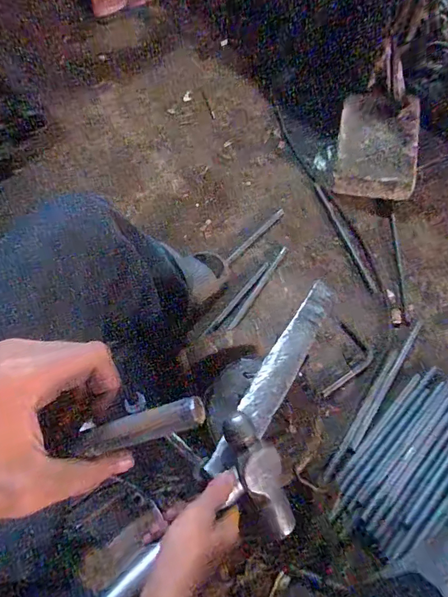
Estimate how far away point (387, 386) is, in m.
0.852
